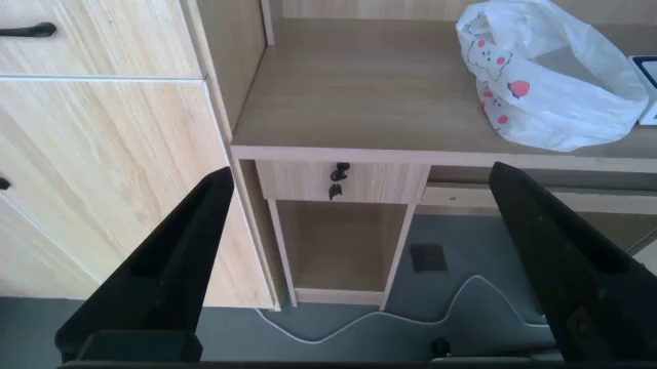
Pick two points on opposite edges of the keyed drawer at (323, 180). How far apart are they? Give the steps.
Real size ≈ 28.7 cm
Opposite edges: (260, 179), (425, 184)
Size in the image = √((425 - 260)² + (184 - 179)²) = 165 px
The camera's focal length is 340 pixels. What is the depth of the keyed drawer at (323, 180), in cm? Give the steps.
Distance = focal length × real size / size in the image = 340 × 28.7 / 165 = 59.1 cm
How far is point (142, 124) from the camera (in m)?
0.485
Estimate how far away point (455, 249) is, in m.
1.152
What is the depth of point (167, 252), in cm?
9.3
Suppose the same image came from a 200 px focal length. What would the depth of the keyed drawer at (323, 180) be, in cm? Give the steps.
Distance = focal length × real size / size in the image = 200 × 28.7 / 165 = 34.8 cm
